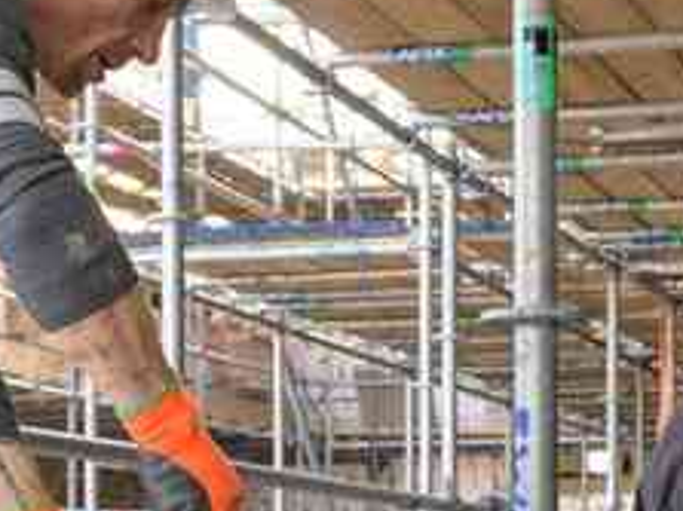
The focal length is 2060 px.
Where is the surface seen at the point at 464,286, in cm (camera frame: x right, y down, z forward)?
(80, 20, 1349)

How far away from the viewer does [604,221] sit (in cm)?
1159

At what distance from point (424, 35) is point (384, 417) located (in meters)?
15.7

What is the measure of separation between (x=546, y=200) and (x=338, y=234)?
6.72 meters

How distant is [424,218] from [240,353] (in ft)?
30.5

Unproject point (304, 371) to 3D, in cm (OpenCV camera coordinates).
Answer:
(-34, 110, 1960)

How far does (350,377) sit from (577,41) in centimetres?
1291

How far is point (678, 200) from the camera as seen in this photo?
1062 cm

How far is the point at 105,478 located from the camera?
56.7 feet

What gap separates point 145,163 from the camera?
38.1 feet

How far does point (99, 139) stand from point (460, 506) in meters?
2.27

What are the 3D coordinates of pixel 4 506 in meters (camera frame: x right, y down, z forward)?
(-0.52, 0.39, 3.24)

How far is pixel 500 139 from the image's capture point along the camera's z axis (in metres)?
9.36

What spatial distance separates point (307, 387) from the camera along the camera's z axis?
19212 millimetres

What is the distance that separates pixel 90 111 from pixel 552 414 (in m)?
4.51

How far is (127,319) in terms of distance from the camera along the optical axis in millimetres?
2748

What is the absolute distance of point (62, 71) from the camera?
10.9 ft

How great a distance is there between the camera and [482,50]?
7.44 metres
